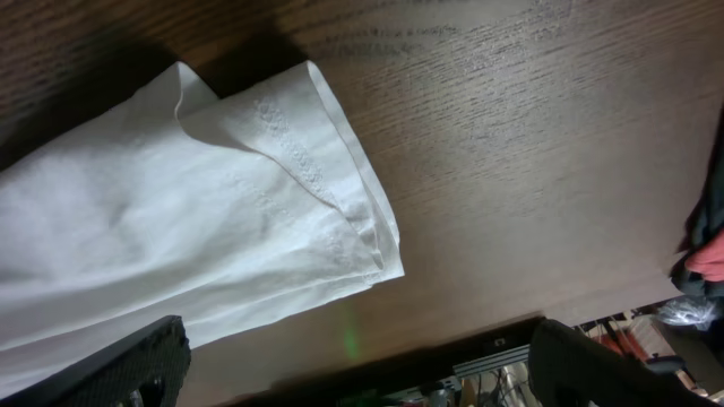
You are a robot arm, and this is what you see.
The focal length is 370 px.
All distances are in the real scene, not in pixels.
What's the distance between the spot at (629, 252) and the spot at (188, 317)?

31.3cm

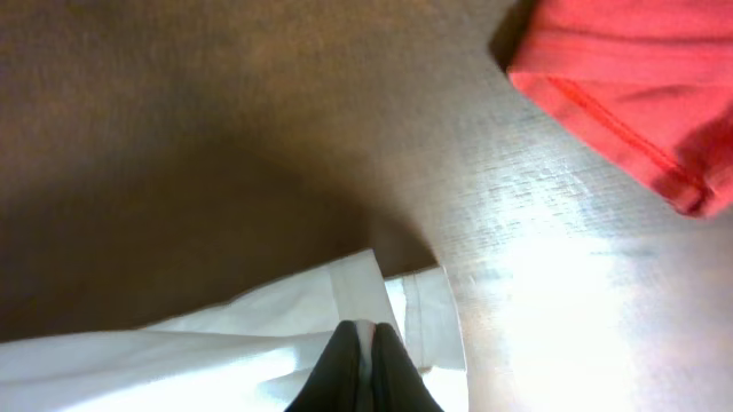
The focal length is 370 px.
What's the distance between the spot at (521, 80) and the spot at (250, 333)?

16.7cm

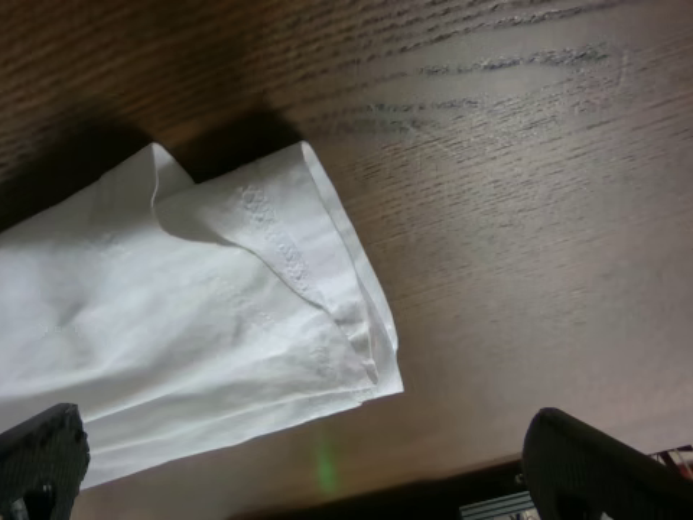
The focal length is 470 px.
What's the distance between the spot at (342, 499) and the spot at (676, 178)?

30.8cm

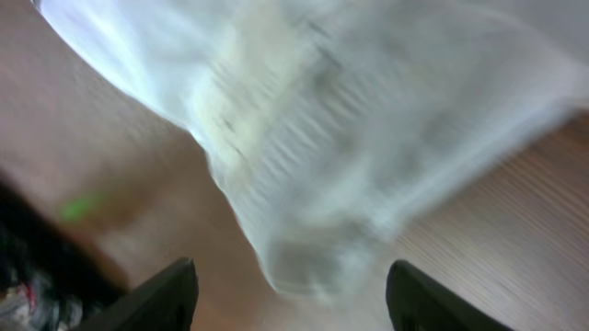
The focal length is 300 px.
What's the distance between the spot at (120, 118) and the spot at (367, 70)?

16.5cm

